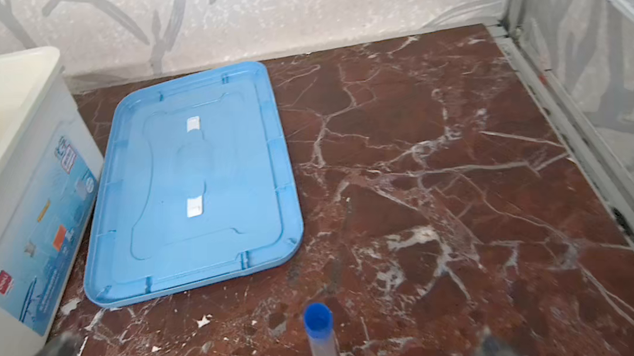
Q: If the blue lid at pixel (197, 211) gets picked up only if it is not closer to the camera than the blue-capped test tube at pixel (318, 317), does the blue lid get picked up?
A: yes
Q: Does moving the blue-capped test tube a short way to the left in the image take it farther from the blue lid?
A: no
Q: Reading the photo left to right like a line of English text, do you come to the blue lid after or before the photo's centre?
A: before
Q: If an editor dragged the two together until they overlapped, respecting occlusion by depth, which of the blue-capped test tube or the blue lid would get covered?
A: the blue lid
